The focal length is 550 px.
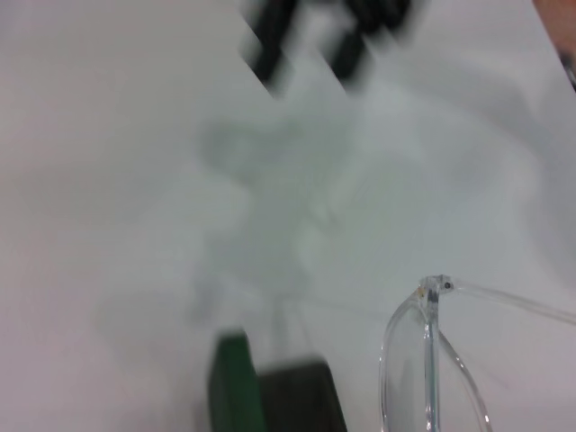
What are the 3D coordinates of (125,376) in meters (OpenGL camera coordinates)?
(-0.110, -0.111, -0.388)

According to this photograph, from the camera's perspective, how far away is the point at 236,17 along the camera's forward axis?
0.672m

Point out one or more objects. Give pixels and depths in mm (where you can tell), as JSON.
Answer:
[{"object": "case", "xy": [271, 397], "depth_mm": 354}, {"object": "glasses", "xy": [432, 361]}]

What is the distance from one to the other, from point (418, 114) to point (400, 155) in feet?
0.199

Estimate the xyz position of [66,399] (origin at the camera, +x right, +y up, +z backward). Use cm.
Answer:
(-14.8, -12.4, -38.1)

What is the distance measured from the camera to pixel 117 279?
1.448 ft

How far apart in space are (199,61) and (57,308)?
0.324 m

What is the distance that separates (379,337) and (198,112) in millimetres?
303

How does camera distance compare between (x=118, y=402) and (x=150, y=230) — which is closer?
(x=118, y=402)

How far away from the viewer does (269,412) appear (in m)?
0.346

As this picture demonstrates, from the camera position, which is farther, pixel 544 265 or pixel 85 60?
pixel 85 60

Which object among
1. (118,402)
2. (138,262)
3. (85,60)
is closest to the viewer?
(118,402)

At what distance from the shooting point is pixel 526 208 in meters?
0.463

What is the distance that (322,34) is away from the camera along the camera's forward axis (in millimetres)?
639

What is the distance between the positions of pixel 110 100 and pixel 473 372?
17.37 inches

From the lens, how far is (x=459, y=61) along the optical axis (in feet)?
1.942

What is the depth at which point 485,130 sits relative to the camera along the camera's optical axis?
1.724 feet

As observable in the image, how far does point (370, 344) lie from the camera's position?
1.289 feet
